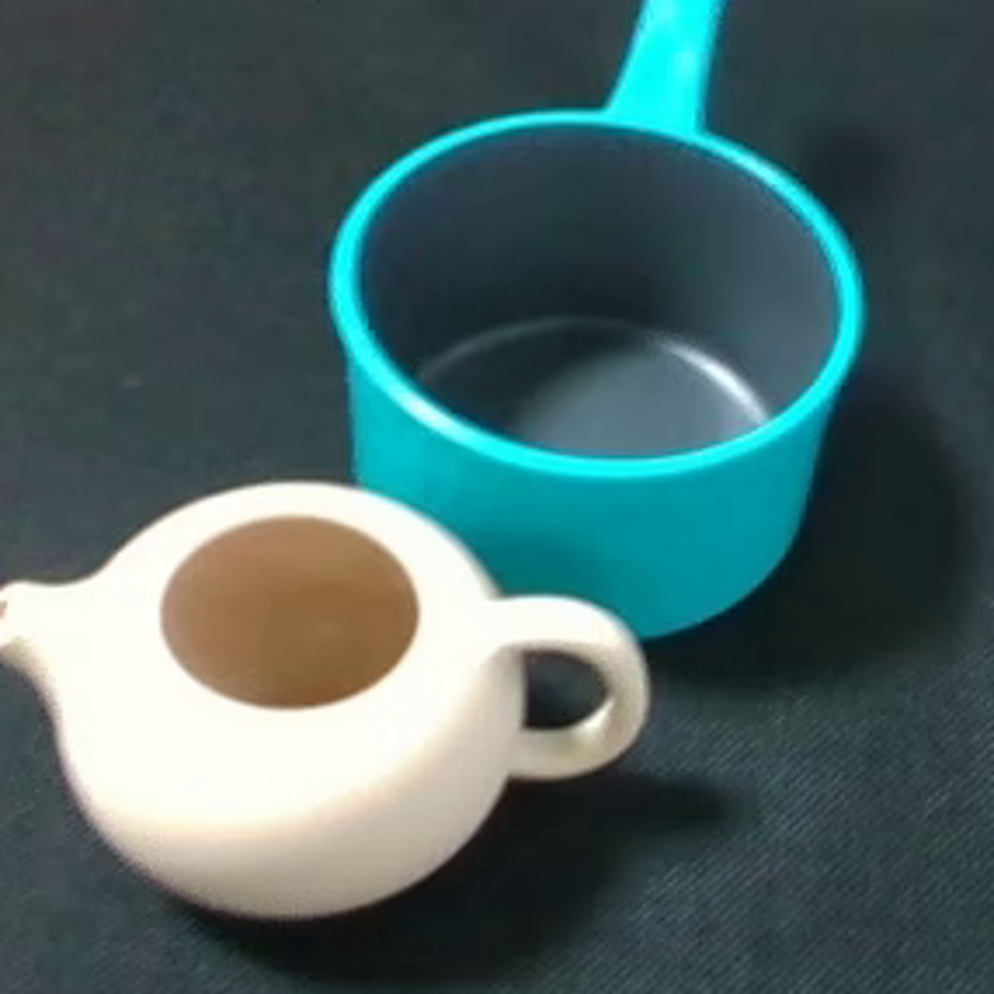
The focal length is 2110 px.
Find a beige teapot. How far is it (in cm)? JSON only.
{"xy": [373, 700], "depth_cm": 39.0}
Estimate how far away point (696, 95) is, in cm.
50.9
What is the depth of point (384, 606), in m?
0.420
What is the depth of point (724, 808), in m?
0.453
